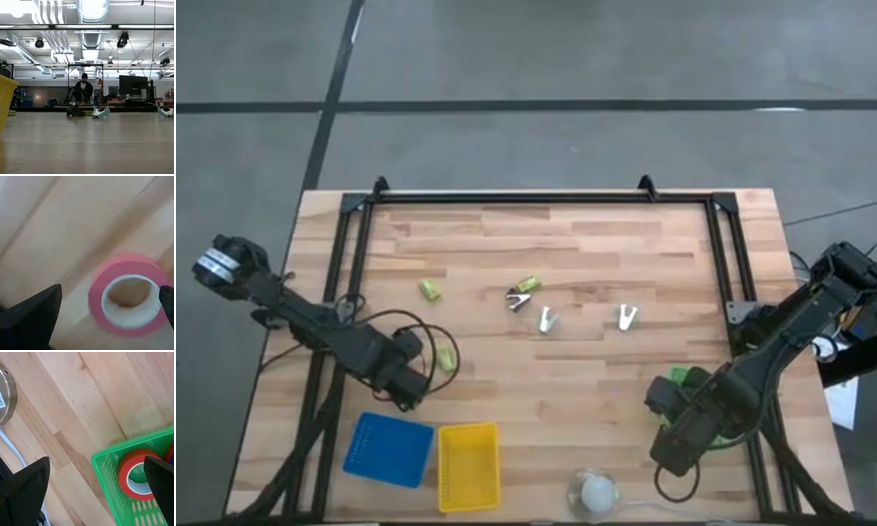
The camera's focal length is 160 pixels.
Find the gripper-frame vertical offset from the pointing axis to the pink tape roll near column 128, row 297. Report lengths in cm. 2.3 cm down
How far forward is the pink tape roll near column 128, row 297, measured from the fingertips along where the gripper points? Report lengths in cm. around 2.9 cm
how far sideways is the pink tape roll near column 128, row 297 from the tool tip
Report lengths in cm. 1.8 cm right
